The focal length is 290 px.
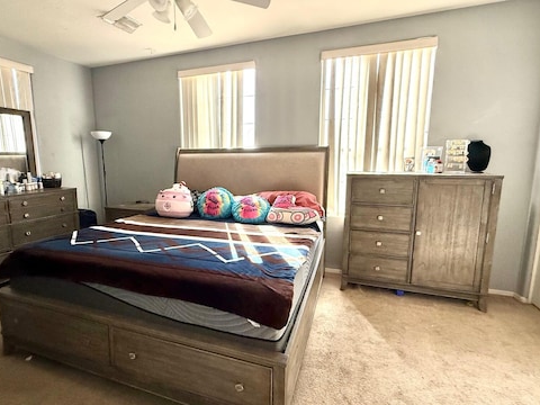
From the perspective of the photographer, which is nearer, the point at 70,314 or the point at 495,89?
the point at 70,314

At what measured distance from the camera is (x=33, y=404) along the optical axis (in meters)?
1.48

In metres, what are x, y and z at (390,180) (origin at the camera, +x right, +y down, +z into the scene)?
(1.11, -0.21, 2.83)

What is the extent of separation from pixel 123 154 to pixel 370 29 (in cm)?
362

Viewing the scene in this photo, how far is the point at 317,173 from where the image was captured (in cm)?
328

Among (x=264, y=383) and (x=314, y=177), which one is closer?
(x=264, y=383)

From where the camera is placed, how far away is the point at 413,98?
312 cm

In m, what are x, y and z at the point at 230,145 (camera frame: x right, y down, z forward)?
(-0.54, -0.74, 3.74)

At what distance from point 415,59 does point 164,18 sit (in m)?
2.44

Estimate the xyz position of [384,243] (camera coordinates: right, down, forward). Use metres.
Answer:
(1.08, 0.40, 2.92)

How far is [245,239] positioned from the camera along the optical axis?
211 cm

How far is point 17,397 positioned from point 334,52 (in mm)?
3859

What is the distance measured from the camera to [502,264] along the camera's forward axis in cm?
307

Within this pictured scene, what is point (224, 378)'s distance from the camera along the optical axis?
138 cm

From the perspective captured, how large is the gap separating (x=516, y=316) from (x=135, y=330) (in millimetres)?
3062

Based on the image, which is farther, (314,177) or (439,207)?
(314,177)

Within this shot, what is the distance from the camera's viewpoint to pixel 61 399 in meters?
1.53

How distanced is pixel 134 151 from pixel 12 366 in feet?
10.1

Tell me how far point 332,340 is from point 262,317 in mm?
1173

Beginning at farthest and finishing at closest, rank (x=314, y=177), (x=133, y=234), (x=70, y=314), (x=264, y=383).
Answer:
(x=314, y=177)
(x=133, y=234)
(x=70, y=314)
(x=264, y=383)

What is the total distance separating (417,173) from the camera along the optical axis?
2823mm

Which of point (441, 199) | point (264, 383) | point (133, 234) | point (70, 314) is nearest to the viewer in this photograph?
point (264, 383)

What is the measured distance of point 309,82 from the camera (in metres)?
3.37
